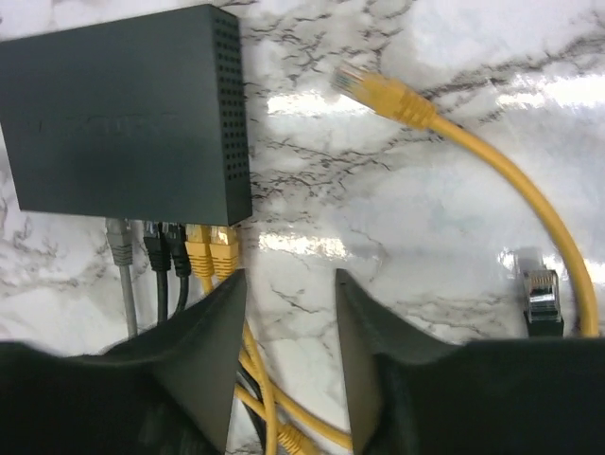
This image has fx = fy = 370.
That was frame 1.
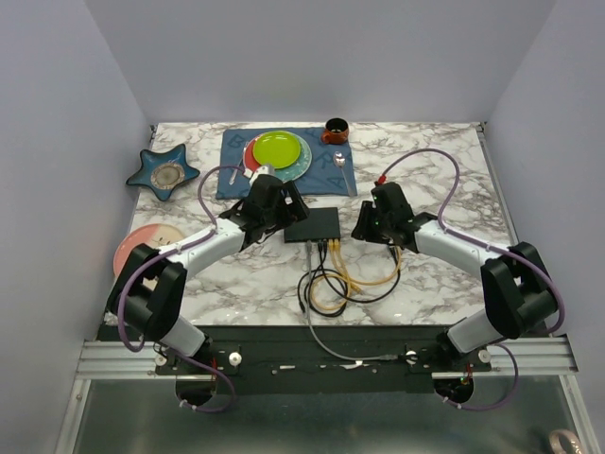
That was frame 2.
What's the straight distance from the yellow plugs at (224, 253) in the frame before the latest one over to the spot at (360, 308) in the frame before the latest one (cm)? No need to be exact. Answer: 11
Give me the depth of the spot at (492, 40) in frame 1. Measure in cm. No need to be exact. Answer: 15
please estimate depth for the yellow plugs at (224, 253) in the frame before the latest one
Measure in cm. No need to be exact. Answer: 20
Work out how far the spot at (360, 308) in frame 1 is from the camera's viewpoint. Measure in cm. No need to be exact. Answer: 10
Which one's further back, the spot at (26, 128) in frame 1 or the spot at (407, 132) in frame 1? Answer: spot at (26, 128) in frame 1
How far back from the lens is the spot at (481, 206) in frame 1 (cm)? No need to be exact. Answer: 16
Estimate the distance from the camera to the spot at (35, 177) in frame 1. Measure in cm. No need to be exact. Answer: 22
